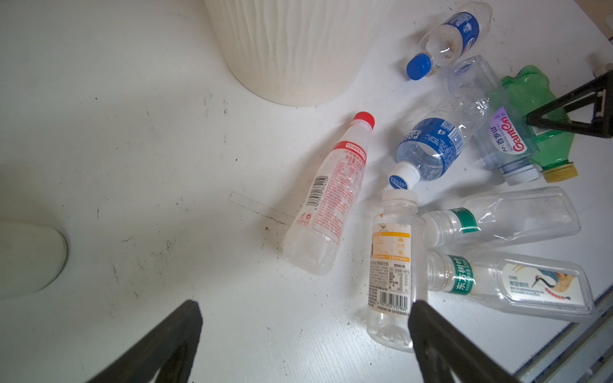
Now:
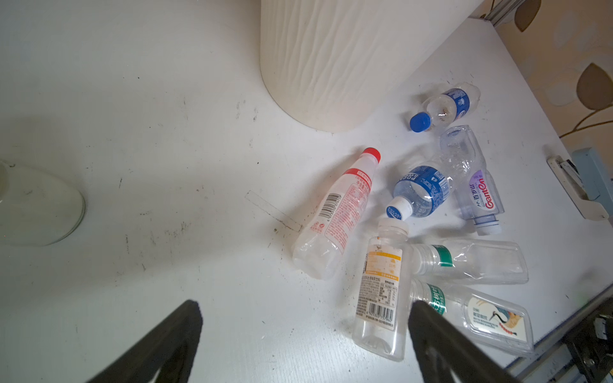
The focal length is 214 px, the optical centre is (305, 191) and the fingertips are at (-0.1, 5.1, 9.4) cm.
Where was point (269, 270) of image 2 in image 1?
[266, 272]
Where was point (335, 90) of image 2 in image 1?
[299, 55]
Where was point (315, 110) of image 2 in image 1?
[287, 85]
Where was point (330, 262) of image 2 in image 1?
[322, 255]
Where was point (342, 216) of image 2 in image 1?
[331, 200]
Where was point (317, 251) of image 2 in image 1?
[306, 246]
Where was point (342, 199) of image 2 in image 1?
[330, 181]
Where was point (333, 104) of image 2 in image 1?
[304, 73]
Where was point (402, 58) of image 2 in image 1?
out of view
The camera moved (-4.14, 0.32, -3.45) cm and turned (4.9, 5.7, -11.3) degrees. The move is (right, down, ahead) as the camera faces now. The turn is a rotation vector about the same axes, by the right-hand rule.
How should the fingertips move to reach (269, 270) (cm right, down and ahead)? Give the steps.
In image 1: (266, 272)
Lens distortion: small
Corrected for the turn = (266, 272) rotated by (-4.9, -5.7, 11.3) degrees = (224, 284)
Shift in x = 224 − 269 = -45 px
Pixels from centre = 224 − 305 = -81 px
Depth = (focal length × move right − pixels from centre × move ahead) / shift = (214 × (-4.14) − (-81) × (-3.45)) / (-45) = (-885.96 − 279.45) / (-45) = -1165.41 / (-45) = 25.9 cm
Right of the camera ≈ -4.4 cm
Down from the camera ≈ 8.9 cm
Offset = (right, down, depth) − fingertips = (-4.4, 8.9, 25.9) − (-0.1, 5.1, 9.4) = (-4.3, 3.8, 16.5) cm
Between the fingers? no
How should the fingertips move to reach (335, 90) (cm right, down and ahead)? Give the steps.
In image 1: (299, 55)
Lens distortion: small
Corrected for the turn = (299, 55) rotated by (-4.9, -5.7, 11.3) degrees = (302, 78)
Shift in x = 302 − 335 = -33 px
Pixels from centre = 302 − 305 = -3 px
Depth = (focal length × move right − pixels from centre × move ahead) / shift = (214 × (-4.14) − (-3) × (-3.45)) / (-33) = (-885.96 − 10.35) / (-33) = -896.31 / (-33) = 27.2 cm
Right of the camera ≈ 3.8 cm
Down from the camera ≈ -12.0 cm
Offset = (right, down, depth) − fingertips = (3.8, -12.0, 27.2) − (-0.1, 5.1, 9.4) = (3.9, -17.1, 17.8) cm
Between the fingers? no
